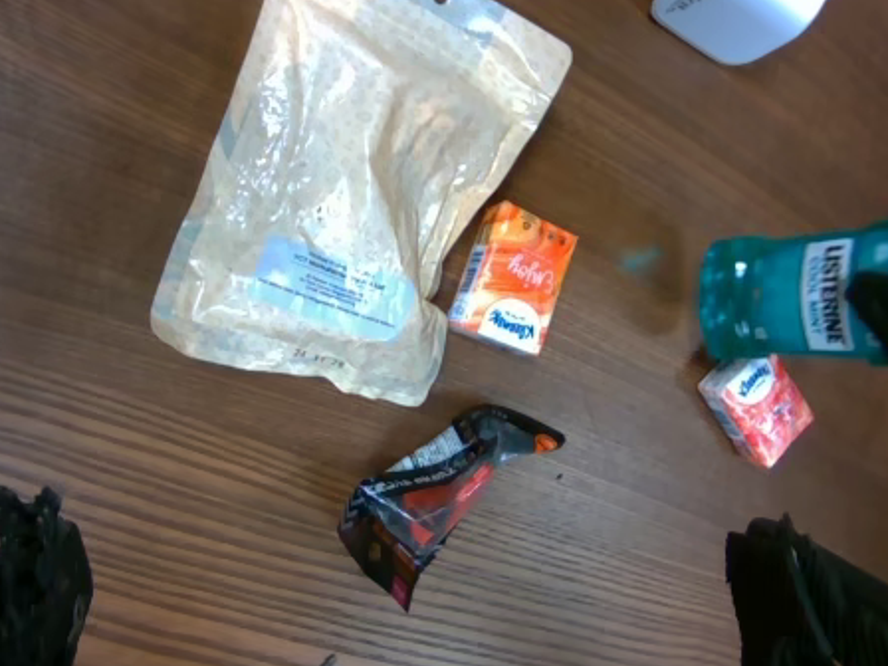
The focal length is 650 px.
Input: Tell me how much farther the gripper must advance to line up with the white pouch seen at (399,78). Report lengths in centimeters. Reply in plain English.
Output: Measured along the approach axis, the fingertips are short of the white pouch seen at (399,78) by 27.1 centimeters.
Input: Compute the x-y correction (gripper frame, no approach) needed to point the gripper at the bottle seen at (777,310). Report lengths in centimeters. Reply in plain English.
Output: The in-plane displacement from the gripper axis to the bottle seen at (777,310) amounts to 19.8 centimeters right and 7.3 centimeters down.
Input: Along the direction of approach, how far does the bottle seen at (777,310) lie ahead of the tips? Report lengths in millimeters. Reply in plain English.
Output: Counting only the direction the gripper points, the bottle seen at (777,310) is ahead of the jaw tips by 248 millimeters.
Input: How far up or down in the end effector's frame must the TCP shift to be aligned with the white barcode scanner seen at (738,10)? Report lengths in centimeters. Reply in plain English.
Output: The TCP, moving up or down in gripper coordinates to center on the white barcode scanner seen at (738,10), needs to go 7.5 centimeters up.
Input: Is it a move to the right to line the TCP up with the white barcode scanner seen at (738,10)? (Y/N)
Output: Y.
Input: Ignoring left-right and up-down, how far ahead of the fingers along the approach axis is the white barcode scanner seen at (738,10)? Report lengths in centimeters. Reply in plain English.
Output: Along where the gripper points, the separation between its tips and the white barcode scanner seen at (738,10) is 36.2 centimeters.
